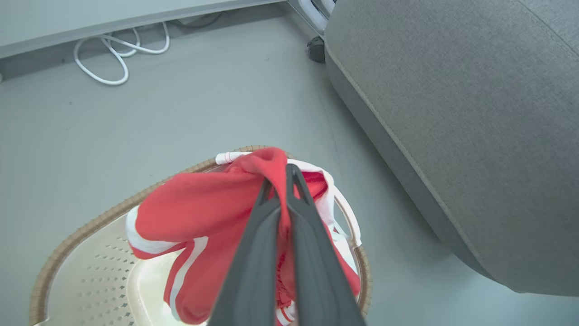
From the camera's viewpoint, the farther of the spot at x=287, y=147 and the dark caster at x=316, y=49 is the dark caster at x=316, y=49.
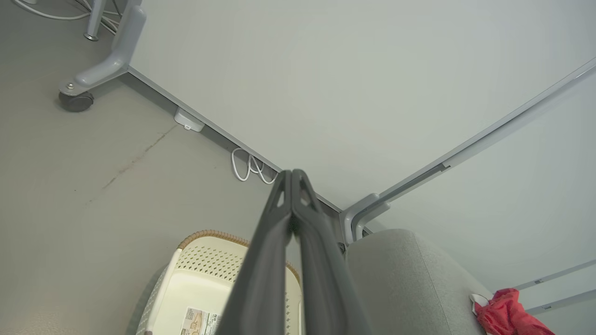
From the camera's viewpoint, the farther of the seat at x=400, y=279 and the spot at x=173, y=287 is the seat at x=400, y=279.
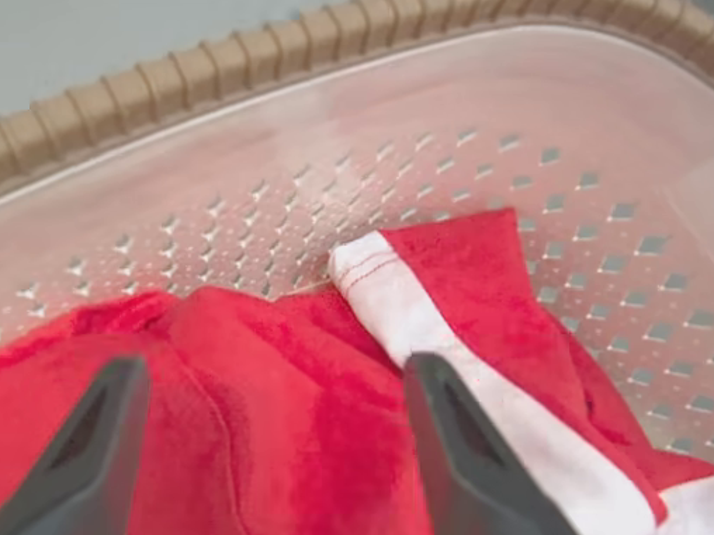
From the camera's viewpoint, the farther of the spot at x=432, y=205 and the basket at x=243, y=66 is the spot at x=432, y=205.
